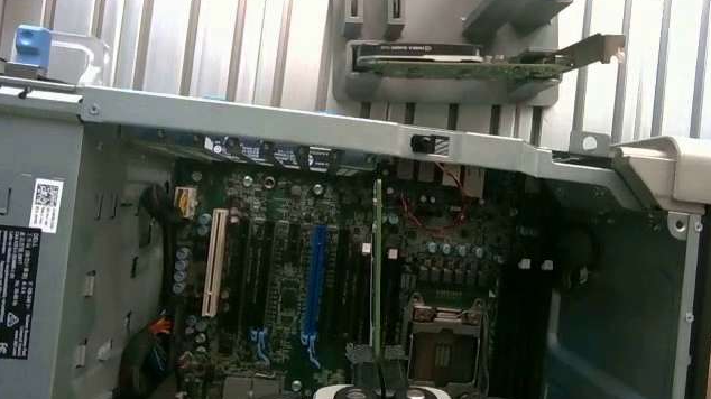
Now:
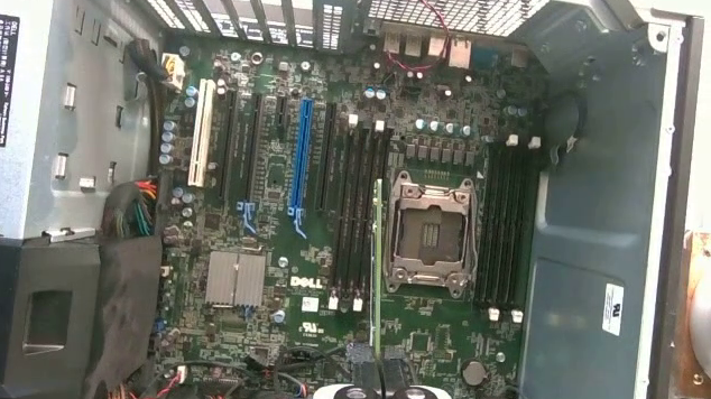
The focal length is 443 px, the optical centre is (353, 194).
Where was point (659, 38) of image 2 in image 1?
[679, 225]
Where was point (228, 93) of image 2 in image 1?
[241, 221]
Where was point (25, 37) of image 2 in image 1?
[46, 250]
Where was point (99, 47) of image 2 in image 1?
[116, 217]
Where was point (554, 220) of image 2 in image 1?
[567, 345]
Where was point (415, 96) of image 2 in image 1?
[427, 216]
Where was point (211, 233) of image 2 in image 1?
[224, 358]
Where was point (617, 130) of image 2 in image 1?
[632, 285]
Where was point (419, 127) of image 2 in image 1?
[432, 250]
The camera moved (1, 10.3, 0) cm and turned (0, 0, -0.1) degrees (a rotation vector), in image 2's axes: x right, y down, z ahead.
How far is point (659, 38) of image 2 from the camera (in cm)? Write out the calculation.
Same point in image 1: (679, 225)
Lens distortion: small
Without the rotation = (679, 225) rotated by (0, 0, 0.1) degrees = (679, 226)
Shift in y = 226 - 38 = 188 px
Pixels from centre = 226 - 194 = 32 px
Depth = (focal length * move down - pixels from centre * move ahead) / shift = (443 * 10.3 - 32 * 0) / 188 = (4562.9 - 0) / 188 = 4562.9 / 188 = 24.3 cm
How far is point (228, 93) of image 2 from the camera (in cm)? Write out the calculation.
Same point in image 1: (241, 221)
Lens distortion: small
Without the rotation = (241, 221) rotated by (0, 0, 0.1) degrees = (241, 221)
Shift in y = 221 - 93 = 128 px
Pixels from centre = 221 - 194 = 27 px
Depth = (focal length * move down - pixels from centre * move ahead) / shift = (443 * 10.3 - 27 * 0) / 128 = (4562.9 - 0) / 128 = 4562.9 / 128 = 35.6 cm
